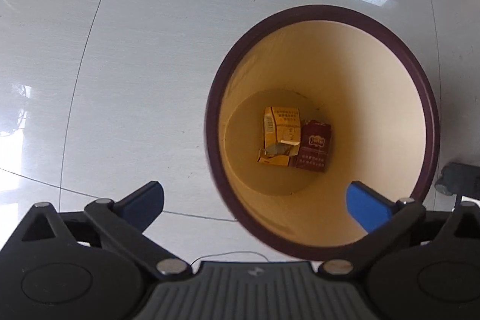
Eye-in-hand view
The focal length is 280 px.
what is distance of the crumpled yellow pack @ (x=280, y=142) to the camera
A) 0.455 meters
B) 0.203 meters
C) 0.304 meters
A)
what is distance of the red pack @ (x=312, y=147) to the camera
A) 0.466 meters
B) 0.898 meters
A)
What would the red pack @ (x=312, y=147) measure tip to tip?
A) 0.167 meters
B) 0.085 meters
B)
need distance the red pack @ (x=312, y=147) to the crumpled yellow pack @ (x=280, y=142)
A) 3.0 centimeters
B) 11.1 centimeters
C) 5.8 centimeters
C)
